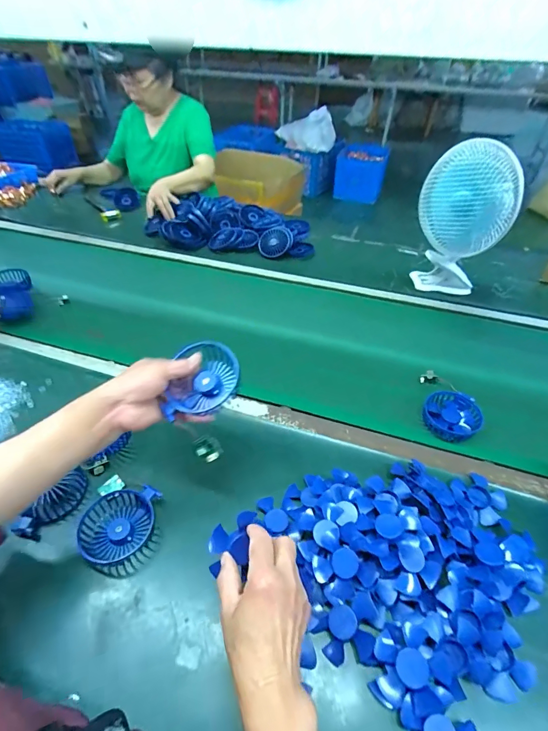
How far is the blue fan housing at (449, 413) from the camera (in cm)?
62.3
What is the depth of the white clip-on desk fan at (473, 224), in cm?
81.5
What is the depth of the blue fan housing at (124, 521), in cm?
47.6
